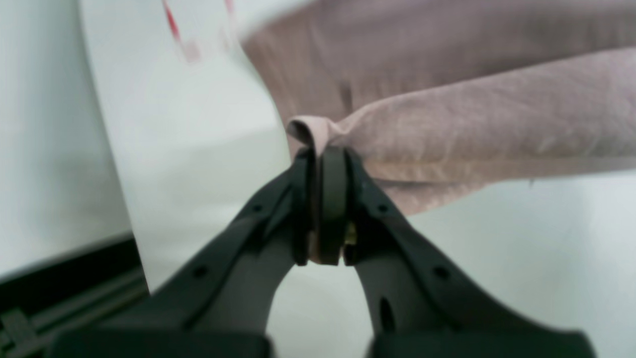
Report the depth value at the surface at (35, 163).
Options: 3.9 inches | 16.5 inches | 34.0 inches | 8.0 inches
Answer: 16.5 inches
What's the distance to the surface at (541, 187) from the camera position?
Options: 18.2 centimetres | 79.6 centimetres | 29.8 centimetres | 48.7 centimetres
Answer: 18.2 centimetres
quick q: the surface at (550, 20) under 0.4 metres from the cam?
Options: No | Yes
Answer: Yes
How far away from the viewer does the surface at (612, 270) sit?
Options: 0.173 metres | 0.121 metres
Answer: 0.173 metres
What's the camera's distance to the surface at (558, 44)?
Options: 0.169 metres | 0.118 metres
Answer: 0.169 metres
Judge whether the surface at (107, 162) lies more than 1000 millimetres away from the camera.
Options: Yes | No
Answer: No
